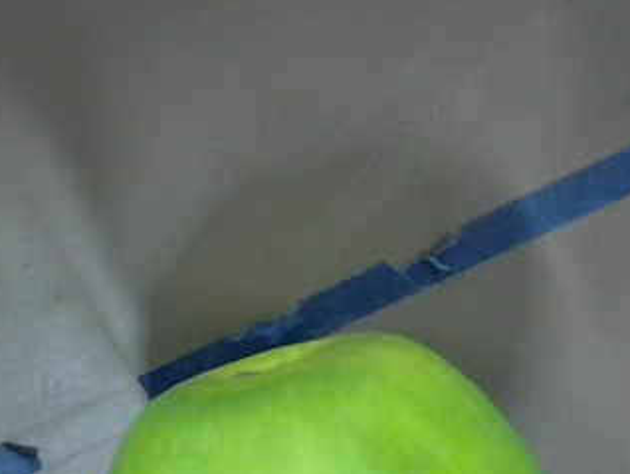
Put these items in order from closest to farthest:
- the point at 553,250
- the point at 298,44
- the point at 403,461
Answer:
1. the point at 403,461
2. the point at 298,44
3. the point at 553,250

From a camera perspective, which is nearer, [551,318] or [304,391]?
[304,391]

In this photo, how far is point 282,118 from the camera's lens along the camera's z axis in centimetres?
17.8

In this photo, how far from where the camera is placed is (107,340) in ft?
0.623

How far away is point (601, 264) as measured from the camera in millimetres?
196

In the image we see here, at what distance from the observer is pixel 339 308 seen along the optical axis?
0.193 m

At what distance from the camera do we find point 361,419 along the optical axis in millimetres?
144

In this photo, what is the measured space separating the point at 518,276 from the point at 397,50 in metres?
0.054

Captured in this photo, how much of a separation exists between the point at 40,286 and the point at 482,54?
9.8cm

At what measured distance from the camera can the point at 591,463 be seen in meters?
0.214

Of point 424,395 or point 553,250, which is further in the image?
point 553,250

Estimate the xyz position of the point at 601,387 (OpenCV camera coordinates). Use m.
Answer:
(0.063, 0.033, 0.207)

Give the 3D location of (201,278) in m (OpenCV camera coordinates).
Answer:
(-0.023, 0.009, 0.188)

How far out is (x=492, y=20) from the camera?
0.578 feet

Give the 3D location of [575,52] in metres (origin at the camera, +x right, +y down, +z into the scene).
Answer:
(0.049, -0.034, 0.180)

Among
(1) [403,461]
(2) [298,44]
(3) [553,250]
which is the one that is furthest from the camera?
(3) [553,250]

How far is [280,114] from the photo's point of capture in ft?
0.583

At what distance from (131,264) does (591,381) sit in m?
0.103

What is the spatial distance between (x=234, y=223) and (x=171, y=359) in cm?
3.3

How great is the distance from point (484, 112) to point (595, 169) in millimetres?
26

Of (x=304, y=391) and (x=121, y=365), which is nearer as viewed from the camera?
(x=304, y=391)

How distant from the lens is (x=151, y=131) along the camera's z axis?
17.6cm

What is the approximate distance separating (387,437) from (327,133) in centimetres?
6.3
